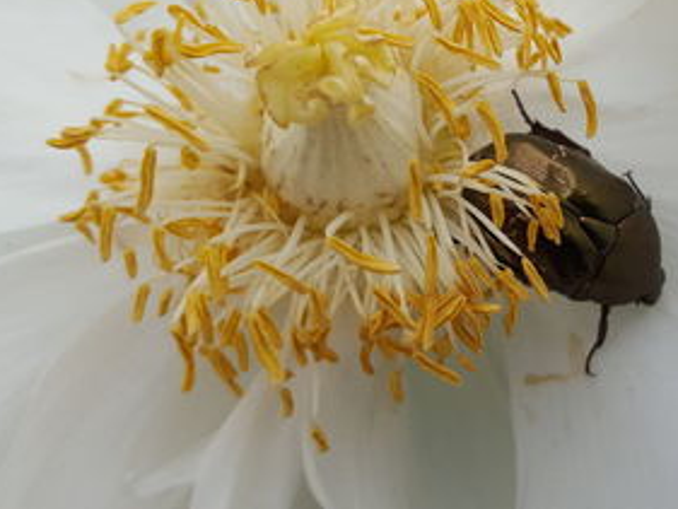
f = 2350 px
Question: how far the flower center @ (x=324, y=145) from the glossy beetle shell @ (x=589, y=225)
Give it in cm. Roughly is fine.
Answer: 2 cm

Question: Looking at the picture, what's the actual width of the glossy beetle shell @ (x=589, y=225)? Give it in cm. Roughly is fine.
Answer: 1 cm

